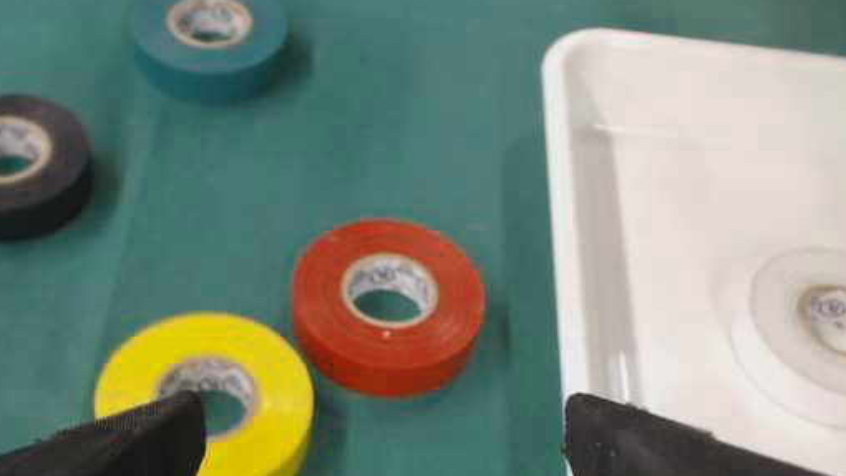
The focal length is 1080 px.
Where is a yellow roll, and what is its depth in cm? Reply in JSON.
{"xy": [226, 354], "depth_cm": 37.3}
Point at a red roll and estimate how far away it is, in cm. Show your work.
Pixel: (374, 355)
Edge pixels: (294, 307), (483, 307)
Size in the image = 483 - 294 = 189 px
Actual size: about 7.0 cm
Distance = focal length * actual size / size in the image = 1080 * 7.0 / 189 = 40.0 cm
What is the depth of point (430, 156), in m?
0.465
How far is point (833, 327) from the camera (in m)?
0.414
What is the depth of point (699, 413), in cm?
40.2
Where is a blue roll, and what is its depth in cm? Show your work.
Pixel: (208, 32)
Edge pixels: (133, 38), (286, 38)
Size in the image = 286 - 133 = 153 px
Actual size: about 6.5 cm
Distance = focal length * actual size / size in the image = 1080 * 6.5 / 153 = 45.9 cm
